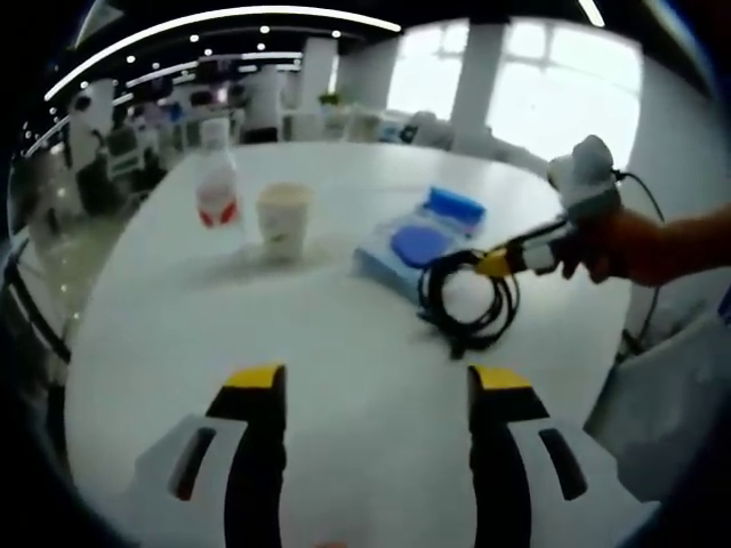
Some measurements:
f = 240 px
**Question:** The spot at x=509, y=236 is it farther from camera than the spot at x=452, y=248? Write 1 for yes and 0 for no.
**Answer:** 1

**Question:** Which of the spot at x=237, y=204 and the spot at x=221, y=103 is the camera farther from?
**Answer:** The spot at x=221, y=103

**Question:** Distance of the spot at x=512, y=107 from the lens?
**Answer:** 192.5 centimetres

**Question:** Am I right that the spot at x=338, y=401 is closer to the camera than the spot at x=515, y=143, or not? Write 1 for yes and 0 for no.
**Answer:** 1

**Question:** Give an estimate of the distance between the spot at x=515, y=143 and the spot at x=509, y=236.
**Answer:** 241.0 centimetres

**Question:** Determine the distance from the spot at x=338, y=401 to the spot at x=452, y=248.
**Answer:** 28.2 centimetres

